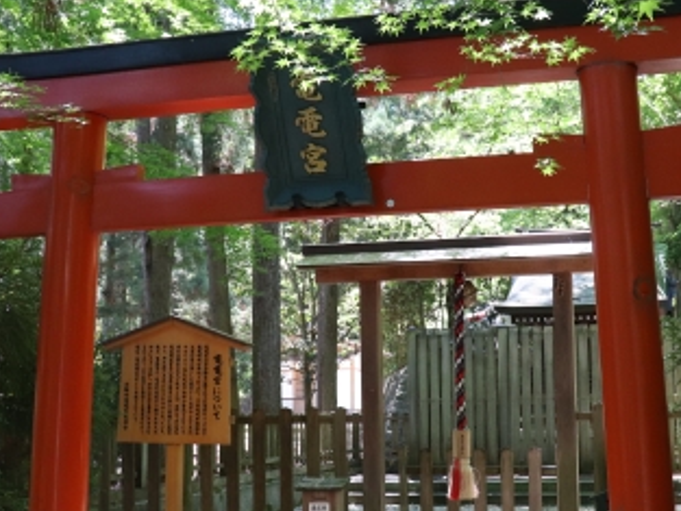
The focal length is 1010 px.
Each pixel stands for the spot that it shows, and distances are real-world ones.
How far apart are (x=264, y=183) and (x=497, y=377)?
988cm

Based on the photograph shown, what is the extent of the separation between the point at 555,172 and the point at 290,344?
29.3 meters

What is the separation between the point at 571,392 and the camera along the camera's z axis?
7.60 metres

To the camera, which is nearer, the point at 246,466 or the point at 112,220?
the point at 112,220

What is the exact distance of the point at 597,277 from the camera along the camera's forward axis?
506cm

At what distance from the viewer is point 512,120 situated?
504 inches

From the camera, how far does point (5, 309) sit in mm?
6939

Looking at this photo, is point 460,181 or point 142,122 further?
point 142,122

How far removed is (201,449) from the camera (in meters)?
8.39

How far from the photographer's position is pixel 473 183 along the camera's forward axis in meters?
5.48

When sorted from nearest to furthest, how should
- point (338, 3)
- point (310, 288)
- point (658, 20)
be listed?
point (658, 20) < point (338, 3) < point (310, 288)

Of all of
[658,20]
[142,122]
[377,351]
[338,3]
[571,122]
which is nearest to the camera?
[658,20]

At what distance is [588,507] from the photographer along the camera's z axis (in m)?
12.0

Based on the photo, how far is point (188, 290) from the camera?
3156 cm

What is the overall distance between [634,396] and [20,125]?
412 centimetres

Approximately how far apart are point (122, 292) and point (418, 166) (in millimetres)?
25494

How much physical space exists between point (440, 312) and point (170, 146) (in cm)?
1142

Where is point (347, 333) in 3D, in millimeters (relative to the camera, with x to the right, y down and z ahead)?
(195, 2217, 28611)

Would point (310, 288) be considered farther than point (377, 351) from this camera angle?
Yes

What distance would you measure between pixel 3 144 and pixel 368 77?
5518mm

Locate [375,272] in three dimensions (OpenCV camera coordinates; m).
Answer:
(0.28, 0.14, 8.04)

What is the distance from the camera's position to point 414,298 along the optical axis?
2161 cm

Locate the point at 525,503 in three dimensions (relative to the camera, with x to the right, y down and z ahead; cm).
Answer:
(246, 331, 1326)
